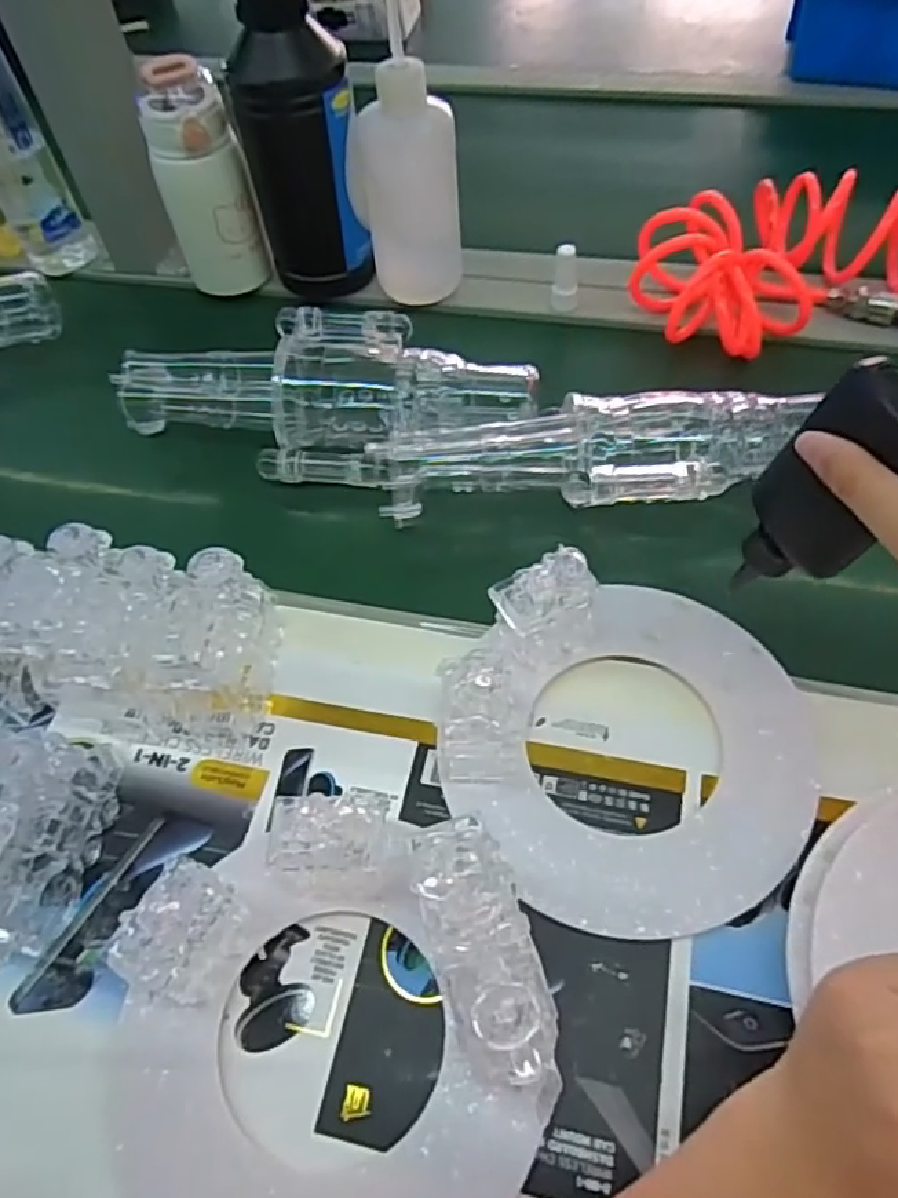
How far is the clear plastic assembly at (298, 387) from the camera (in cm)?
55.8
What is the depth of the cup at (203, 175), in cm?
63.1
